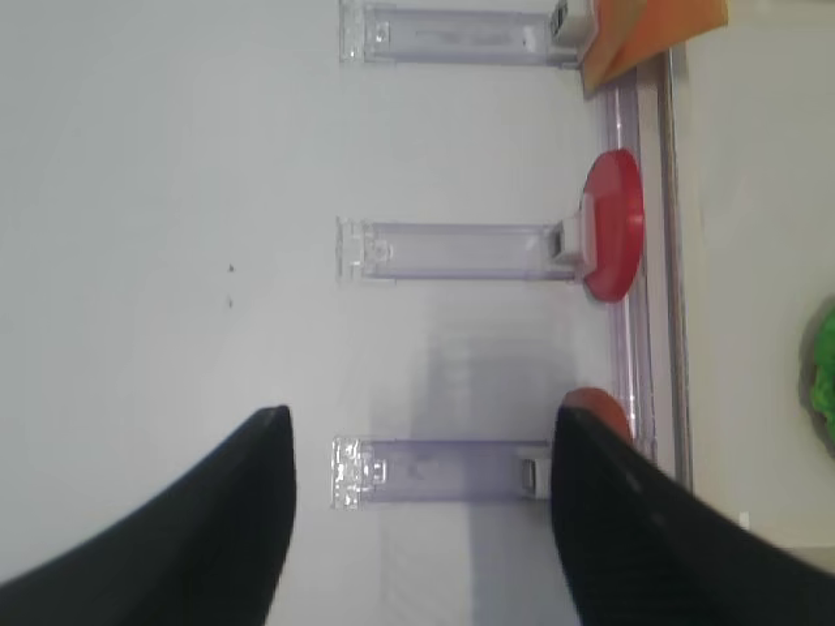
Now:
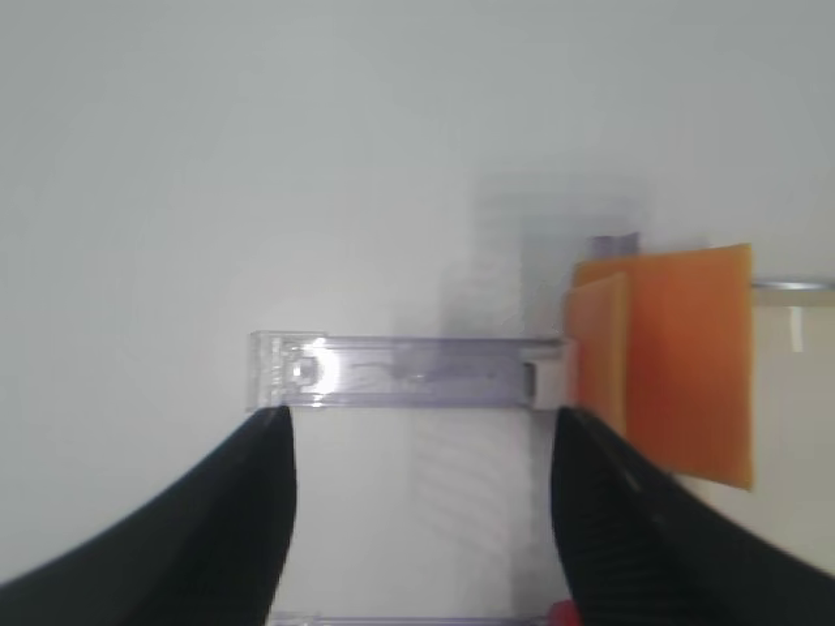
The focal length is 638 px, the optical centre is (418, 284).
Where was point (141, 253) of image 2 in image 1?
out of view
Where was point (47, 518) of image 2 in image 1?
[167, 144]
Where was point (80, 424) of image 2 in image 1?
[198, 72]
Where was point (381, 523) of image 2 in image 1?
[441, 152]
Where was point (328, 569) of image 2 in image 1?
[398, 186]
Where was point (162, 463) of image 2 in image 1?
[265, 104]
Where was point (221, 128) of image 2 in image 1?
out of view
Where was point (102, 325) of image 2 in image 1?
out of view
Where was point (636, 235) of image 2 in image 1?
out of view
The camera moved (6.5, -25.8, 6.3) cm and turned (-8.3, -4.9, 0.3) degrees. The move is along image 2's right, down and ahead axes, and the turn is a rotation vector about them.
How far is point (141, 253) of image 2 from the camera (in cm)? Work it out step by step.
In image 1: out of view, so can't triangulate
Depth by eye ≈ 32.3 cm
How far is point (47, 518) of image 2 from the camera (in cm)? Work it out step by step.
In image 1: (167, 144)
Lens distortion: small
Corrected for the turn = (167, 144) rotated by (8.3, 4.9, -0.3) degrees = (218, 50)
Shift in y = 50 − 518 = -468 px
Pixels from centre = 50 − 284 = -234 px
Depth = (focal length × move down − pixels from centre × move ahead) / shift = (638 × (-25.8) − (-234) × 6.3) / (-468) = (-16460.4 − (-1474.2)) / (-468) = -14986.2 / (-468) = 32.0 cm
